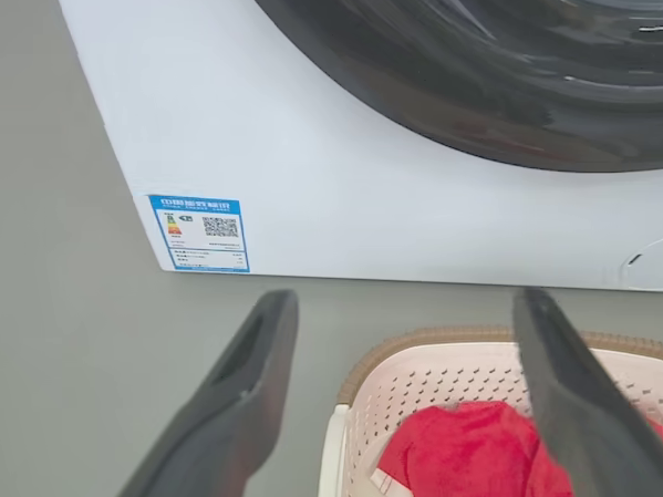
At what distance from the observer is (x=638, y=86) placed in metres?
0.28

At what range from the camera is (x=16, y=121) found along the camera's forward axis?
640 mm

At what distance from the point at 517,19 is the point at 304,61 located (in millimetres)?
118

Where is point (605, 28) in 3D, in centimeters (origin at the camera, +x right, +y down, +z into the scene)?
(14.7, -11.9, 26.7)

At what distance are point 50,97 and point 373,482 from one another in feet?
1.80

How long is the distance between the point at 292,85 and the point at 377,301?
0.26 m

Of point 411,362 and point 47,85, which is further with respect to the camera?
point 47,85

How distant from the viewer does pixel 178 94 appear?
334 mm

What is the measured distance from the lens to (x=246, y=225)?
451mm

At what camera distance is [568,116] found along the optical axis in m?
0.30

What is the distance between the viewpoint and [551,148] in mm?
318

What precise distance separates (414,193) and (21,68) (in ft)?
1.77

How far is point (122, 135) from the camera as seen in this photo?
1.213 ft

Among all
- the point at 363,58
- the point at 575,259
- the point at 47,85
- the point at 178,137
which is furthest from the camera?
the point at 47,85

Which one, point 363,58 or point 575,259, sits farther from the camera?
point 575,259

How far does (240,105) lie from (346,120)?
0.07 metres

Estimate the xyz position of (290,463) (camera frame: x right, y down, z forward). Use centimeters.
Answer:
(-3.2, 17.4, 45.6)

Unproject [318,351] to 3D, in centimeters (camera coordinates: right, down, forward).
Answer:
(-1.1, 9.3, 50.4)

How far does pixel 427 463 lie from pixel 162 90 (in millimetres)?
336

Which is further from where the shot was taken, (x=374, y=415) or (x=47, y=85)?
(x=47, y=85)

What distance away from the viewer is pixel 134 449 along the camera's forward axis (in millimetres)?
463

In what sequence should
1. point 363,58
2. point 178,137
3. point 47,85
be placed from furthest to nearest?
1. point 47,85
2. point 178,137
3. point 363,58

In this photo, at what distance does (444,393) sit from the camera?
43.1 cm
